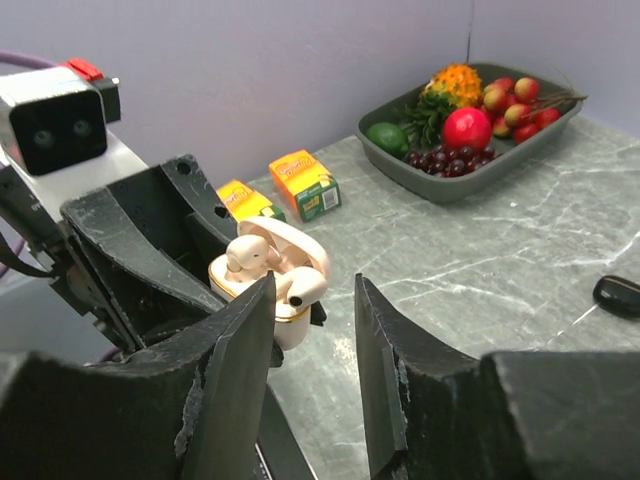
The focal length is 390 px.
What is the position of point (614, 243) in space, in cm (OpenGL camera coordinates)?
(38.3, -0.8, -51.8)

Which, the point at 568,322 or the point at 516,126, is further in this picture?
the point at 516,126

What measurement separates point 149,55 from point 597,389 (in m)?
0.65

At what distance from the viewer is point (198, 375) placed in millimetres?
68

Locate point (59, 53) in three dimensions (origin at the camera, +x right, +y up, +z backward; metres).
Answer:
(-0.347, 0.239, -0.504)

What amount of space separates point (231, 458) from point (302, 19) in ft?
2.23

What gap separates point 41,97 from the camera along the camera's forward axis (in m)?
0.17

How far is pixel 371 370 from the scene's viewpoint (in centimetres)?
9.7

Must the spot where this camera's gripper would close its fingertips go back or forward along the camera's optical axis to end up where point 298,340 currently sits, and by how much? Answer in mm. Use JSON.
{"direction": "forward", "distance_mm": 24}

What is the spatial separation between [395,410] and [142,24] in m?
0.62

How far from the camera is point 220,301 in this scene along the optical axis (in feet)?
0.57

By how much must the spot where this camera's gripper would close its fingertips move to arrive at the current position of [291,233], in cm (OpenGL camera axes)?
(-1.1, 2.0, -2.6)

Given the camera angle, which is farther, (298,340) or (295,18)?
(295,18)

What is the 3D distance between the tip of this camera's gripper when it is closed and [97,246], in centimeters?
10.6

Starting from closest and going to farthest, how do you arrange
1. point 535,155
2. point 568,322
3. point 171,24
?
point 568,322, point 171,24, point 535,155

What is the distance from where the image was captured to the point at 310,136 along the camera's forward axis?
2.543ft

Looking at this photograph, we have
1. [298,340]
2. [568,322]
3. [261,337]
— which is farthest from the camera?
[568,322]

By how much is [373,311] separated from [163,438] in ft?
0.20

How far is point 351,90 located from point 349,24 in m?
0.12

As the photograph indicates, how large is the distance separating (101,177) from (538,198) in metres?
0.58

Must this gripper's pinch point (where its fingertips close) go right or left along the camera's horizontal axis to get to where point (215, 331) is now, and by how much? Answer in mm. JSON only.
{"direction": "left", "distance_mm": 21}

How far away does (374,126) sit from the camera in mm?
676

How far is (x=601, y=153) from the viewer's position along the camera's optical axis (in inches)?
25.22

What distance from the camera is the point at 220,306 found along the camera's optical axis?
6.82 inches

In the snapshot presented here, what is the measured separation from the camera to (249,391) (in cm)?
11.0

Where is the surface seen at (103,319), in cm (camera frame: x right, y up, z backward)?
(-19.5, -7.1, -34.0)

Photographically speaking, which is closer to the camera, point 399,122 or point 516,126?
point 516,126
